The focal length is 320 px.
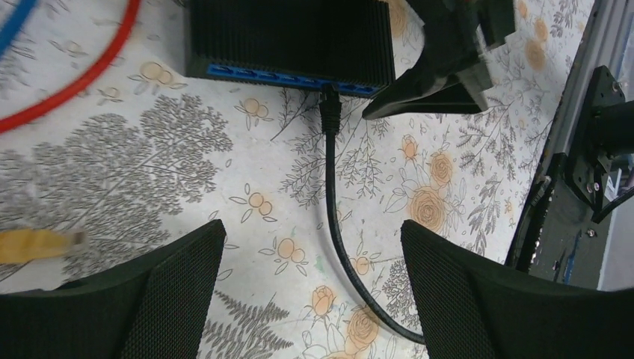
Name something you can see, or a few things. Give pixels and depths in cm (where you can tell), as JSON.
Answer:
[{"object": "black plug", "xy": [330, 101], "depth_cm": 21.2}, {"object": "red cable", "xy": [75, 83]}, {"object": "yellow plug", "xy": [38, 242], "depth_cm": 14.2}]

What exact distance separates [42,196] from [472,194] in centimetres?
31.1

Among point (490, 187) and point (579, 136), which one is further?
point (579, 136)

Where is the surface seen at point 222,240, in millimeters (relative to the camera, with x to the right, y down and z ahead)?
(-44, 26, 146)

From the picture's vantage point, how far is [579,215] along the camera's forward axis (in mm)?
372

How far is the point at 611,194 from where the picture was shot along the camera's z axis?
1.356 ft

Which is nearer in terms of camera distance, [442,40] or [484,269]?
[484,269]

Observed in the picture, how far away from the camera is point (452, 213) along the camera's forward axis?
0.925 feet

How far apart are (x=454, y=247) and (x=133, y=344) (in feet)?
0.313

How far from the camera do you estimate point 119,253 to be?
0.545ft

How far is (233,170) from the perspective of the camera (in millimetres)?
198

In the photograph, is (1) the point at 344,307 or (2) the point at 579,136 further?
(2) the point at 579,136

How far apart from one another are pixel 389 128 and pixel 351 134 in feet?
0.125

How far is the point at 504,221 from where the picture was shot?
313mm

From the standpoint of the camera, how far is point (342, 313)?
0.221 metres

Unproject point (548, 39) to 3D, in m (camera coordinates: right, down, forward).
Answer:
(0.285, -0.178, 0.394)

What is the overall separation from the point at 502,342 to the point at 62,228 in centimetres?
18.8

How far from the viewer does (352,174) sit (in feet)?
0.781
